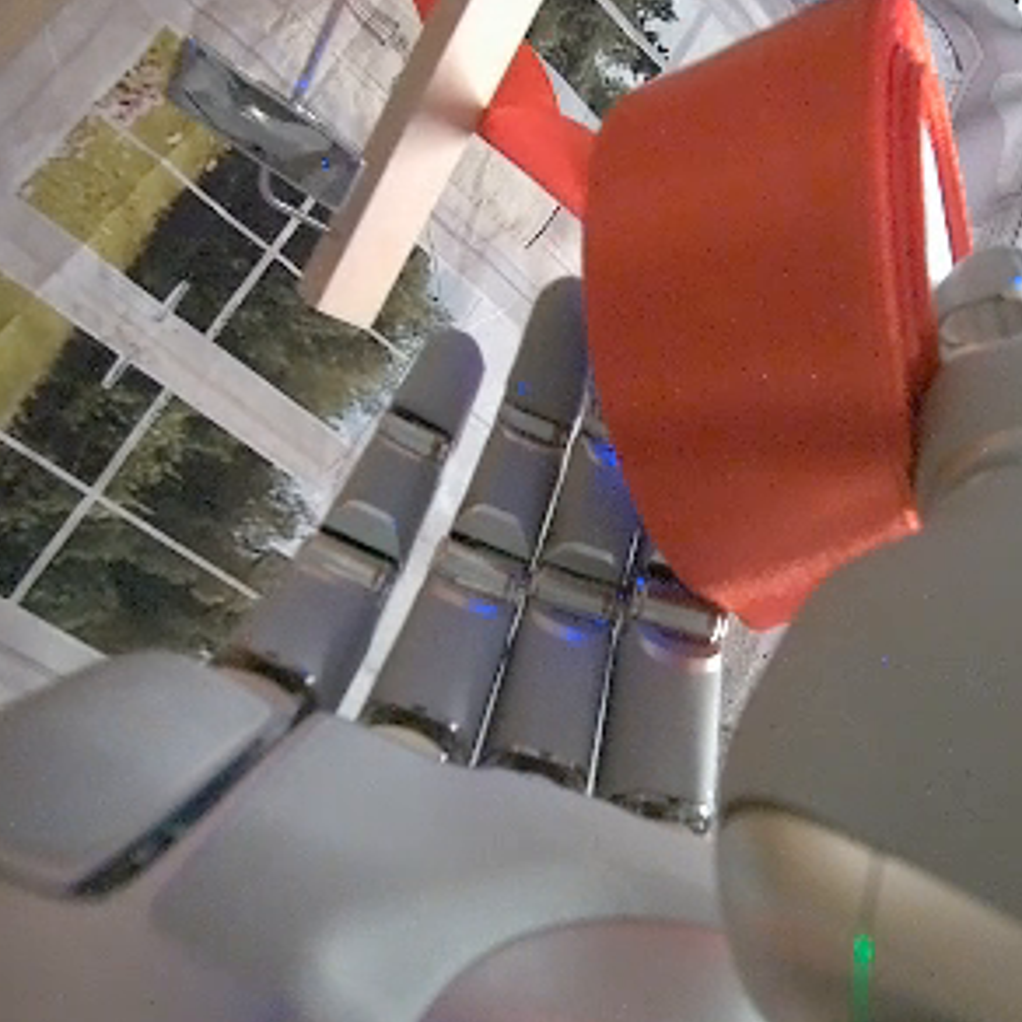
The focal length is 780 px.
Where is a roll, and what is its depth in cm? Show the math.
Pixel: (771, 316)
Endpoints: (591, 338), (936, 284)
Apparent size = sqrt((936 - 591)^2 + (338 - 284)^2) = 349 px
Real size ≈ 4.3 cm
Distance from the camera = focal length * real size / apparent size = 780 * 4.3 / 349 = 9.6 cm
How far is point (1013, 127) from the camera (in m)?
0.912
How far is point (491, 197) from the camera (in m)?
0.620
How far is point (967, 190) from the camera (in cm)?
88.0
